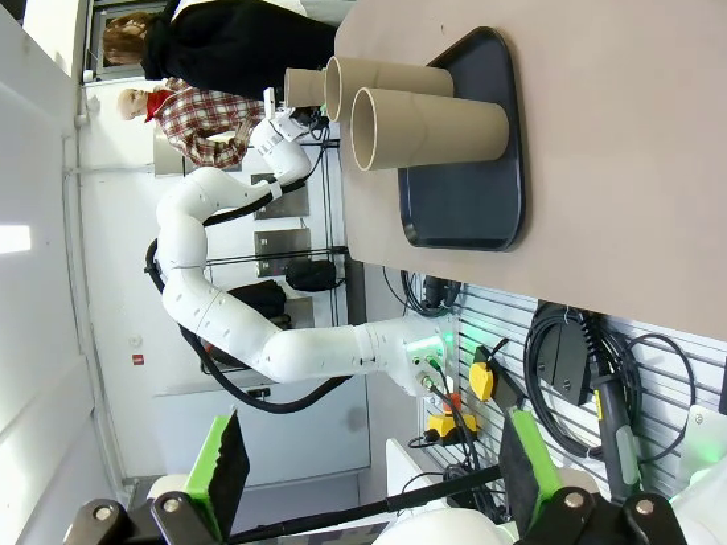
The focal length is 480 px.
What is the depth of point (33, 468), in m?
2.37
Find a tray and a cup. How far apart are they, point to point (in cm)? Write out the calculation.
Tray: pixel (456, 207), depth ~ 63.1 cm
Cup: pixel (401, 128), depth ~ 44.1 cm
Difference across the image ~ 10.0 cm
Depth difference = 63.1 - 44.1 = 19.0 cm
Total distance = sqrt(difference across the image**2 + depth difference**2) = sqrt(10.0**2 + 19.0**2) = 21.5 cm
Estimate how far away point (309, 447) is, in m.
4.23
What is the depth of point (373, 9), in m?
0.83
